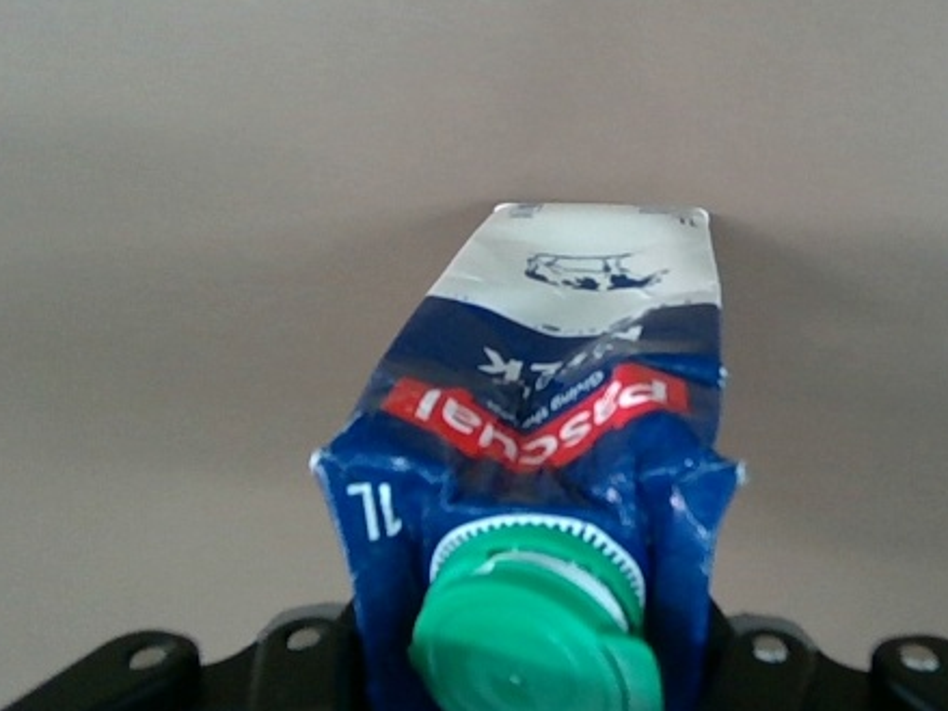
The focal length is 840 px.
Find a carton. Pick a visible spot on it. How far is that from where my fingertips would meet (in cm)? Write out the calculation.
Where the fingertips would meet: at (546, 573), depth ≈ 16.4 cm
Carton: at (543, 394), depth ≈ 15.2 cm
Forward = object depth - fingertip depth = 15.2 - 16.4 = -1.2 cm
Right of the fingertips ≈ 0.0 cm
Down from the fingertips ≈ -3.7 cm
Total distance = √(forward² + right² + down²) = √((-1.2)² + 0.0² + (-3.7)²) = 3.9 cm
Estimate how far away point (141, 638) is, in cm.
11.4
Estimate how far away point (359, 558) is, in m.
0.122
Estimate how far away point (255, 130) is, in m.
0.308
